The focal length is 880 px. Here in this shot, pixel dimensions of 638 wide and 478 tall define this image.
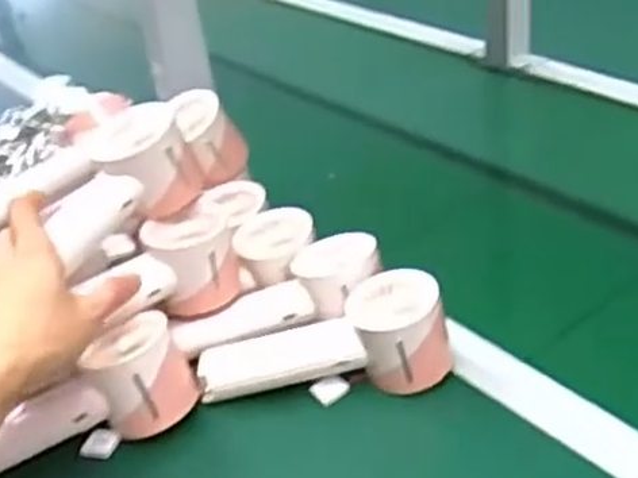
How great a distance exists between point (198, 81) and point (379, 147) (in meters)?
0.190

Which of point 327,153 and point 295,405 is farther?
point 327,153

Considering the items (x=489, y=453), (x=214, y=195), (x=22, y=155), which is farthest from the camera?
(x=22, y=155)

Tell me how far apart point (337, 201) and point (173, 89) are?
0.624 feet

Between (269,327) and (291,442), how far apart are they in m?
0.087

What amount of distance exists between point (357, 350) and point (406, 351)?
0.036 metres

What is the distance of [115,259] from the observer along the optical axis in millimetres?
654

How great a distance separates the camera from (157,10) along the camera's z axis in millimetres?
783

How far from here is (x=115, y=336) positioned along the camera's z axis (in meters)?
0.607

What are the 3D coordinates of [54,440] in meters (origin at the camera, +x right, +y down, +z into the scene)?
(-0.177, 0.136, 0.600)

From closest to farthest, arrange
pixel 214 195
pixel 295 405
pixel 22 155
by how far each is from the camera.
pixel 295 405, pixel 214 195, pixel 22 155

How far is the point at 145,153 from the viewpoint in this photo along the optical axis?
629mm

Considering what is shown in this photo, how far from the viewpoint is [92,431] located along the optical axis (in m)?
0.607

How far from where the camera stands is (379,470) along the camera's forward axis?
571 mm

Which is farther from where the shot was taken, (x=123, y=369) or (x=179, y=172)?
(x=179, y=172)

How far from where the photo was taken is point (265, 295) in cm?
66.9

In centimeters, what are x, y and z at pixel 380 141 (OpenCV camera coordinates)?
(6.2, -9.8, 88.3)

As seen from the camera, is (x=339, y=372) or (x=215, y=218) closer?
(x=339, y=372)

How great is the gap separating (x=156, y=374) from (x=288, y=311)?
0.384ft

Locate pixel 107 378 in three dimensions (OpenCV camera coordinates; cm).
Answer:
(-13.7, 9.1, 57.7)

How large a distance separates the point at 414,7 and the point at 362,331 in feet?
5.345

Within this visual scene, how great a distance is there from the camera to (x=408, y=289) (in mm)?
600

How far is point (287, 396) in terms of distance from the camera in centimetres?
61.8
